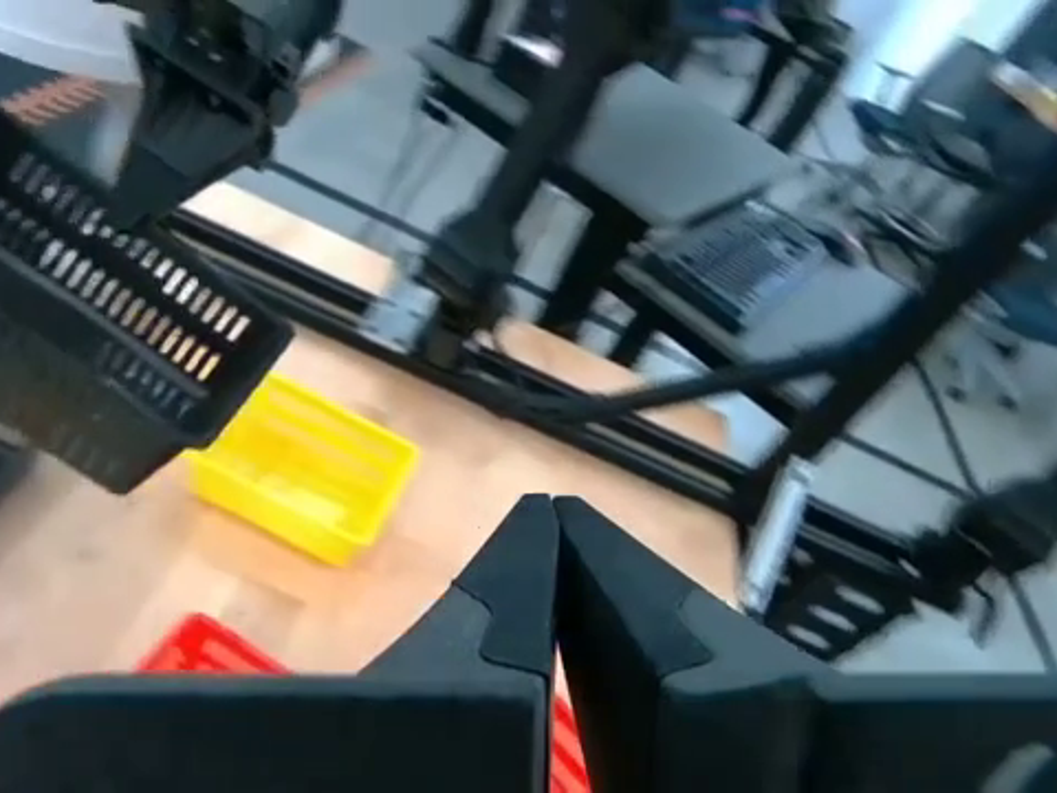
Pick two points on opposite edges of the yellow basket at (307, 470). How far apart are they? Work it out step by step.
True size ≈ 11.5 cm
Edge pixels: (265, 530), (331, 403)
Apparent size = √((331 − 265)² + (530 − 403)²) = 143 px
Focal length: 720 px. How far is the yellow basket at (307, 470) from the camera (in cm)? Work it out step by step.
Distance = focal length × true size / apparent size = 720 × 11.5 / 143 = 57.9 cm
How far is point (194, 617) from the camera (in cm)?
41.6
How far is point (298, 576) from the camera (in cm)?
52.7
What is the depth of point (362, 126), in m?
2.92
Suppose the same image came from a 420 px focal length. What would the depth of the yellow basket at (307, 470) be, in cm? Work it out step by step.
Distance = focal length × true size / apparent size = 420 × 11.5 / 143 = 33.8 cm
